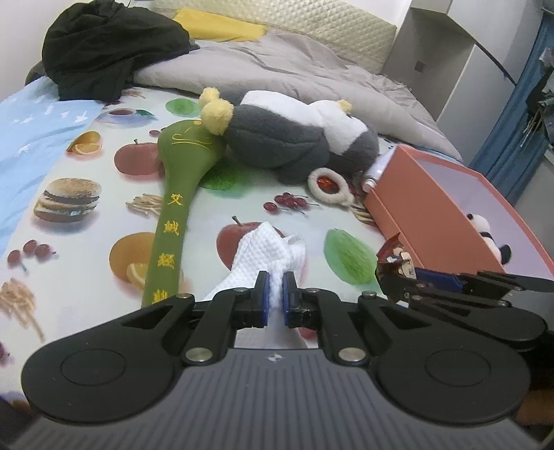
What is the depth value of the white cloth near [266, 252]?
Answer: 17.7 cm
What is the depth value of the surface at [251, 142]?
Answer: 32.5 cm
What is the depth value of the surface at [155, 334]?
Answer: 6.5 cm
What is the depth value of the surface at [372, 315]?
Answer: 8.2 cm
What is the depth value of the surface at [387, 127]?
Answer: 69.7 cm
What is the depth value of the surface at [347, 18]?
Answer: 144.7 cm
